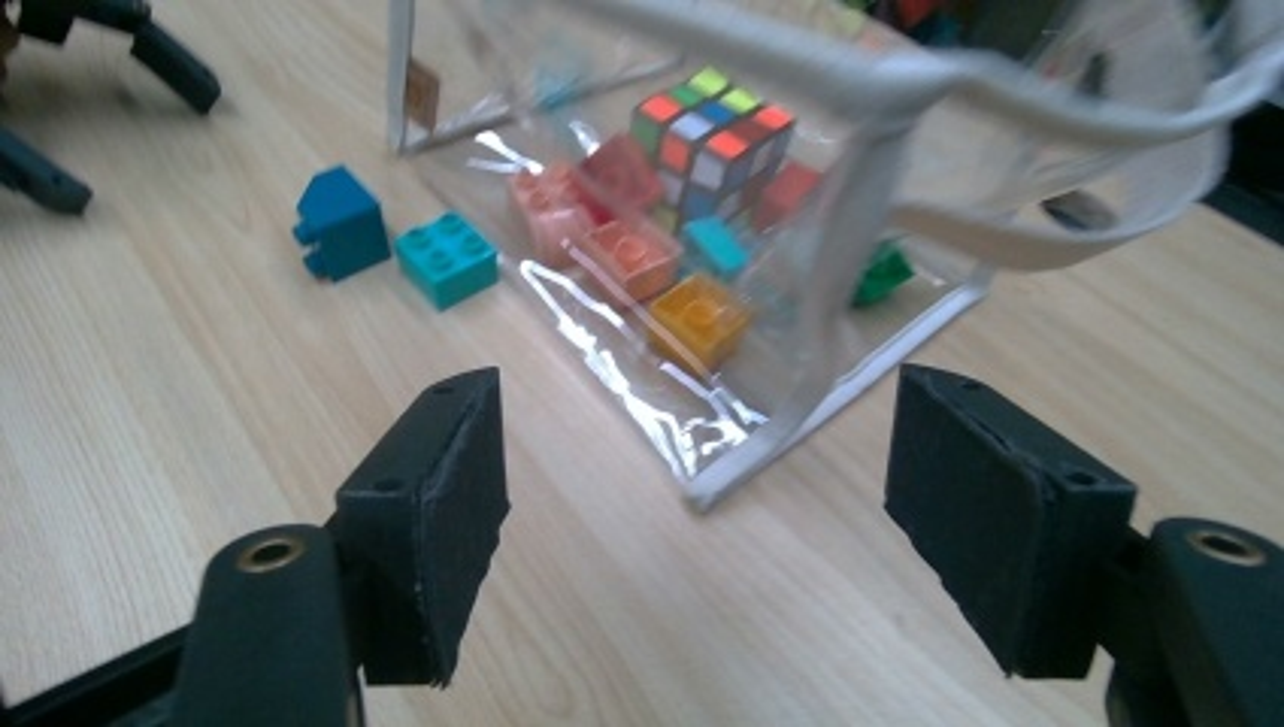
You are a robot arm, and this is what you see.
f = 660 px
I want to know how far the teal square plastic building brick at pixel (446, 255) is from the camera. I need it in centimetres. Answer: Looking through the camera, the teal square plastic building brick at pixel (446, 255) is about 27.3 centimetres away.
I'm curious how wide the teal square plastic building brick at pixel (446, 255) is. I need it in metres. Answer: Side to side, the width of the teal square plastic building brick at pixel (446, 255) is about 0.034 metres.
